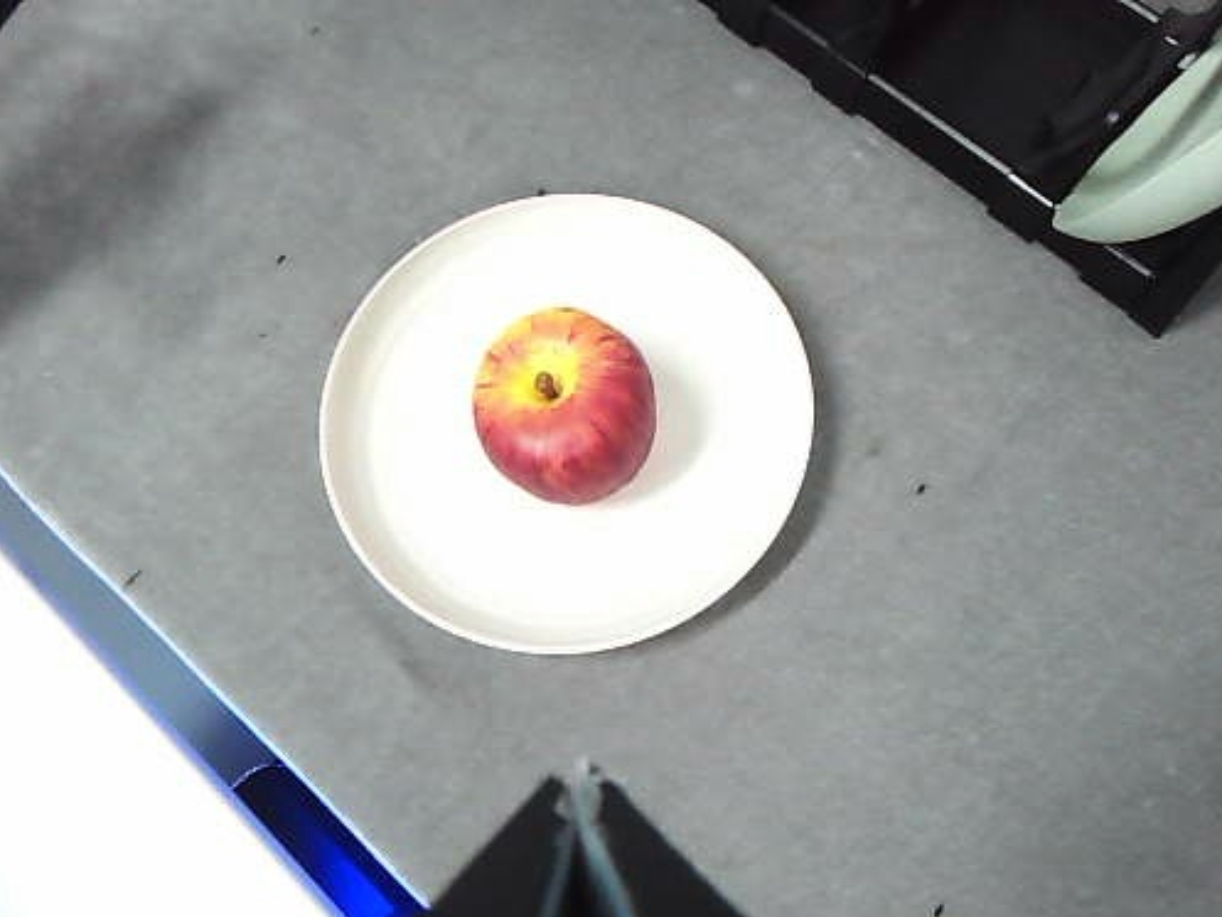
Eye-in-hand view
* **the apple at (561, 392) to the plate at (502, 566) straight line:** 0.080 m
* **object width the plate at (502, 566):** 0.201 m
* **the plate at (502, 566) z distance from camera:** 0.450 m
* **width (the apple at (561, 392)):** 0.070 m
